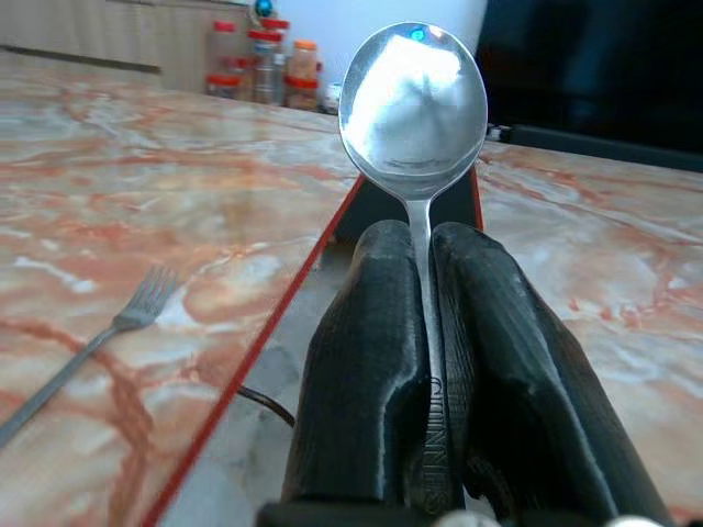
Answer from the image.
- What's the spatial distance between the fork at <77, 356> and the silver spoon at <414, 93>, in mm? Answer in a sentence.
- That's roughly 232 millimeters.
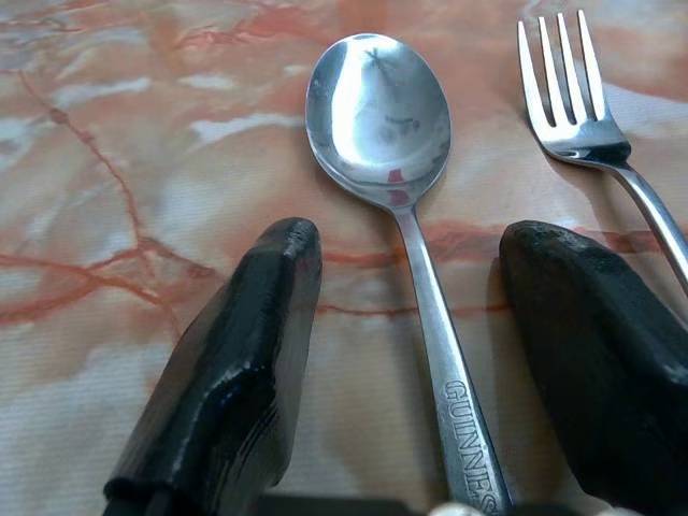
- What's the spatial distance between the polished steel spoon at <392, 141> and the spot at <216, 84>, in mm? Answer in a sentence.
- That's roughly 79 millimeters.
